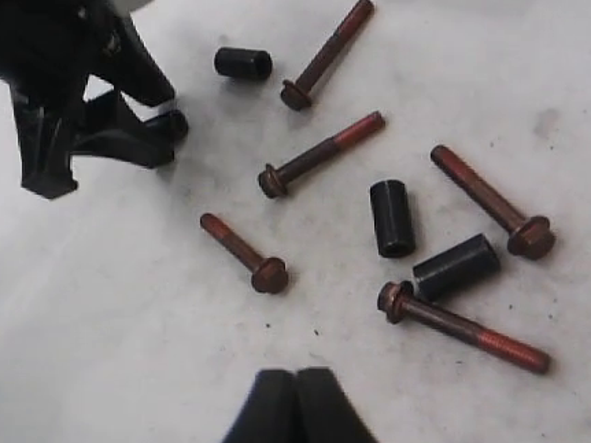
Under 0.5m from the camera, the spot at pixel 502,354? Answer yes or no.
Yes.
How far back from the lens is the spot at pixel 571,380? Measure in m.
0.262m or so.
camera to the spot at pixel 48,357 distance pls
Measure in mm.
The camera is 416mm from the spot at pixel 48,357.
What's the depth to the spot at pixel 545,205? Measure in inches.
Looks like 11.5in.
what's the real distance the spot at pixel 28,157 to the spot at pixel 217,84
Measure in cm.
Looks like 13.5cm.
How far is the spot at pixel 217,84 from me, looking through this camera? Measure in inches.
The spot at pixel 217,84 sits about 17.0in away.
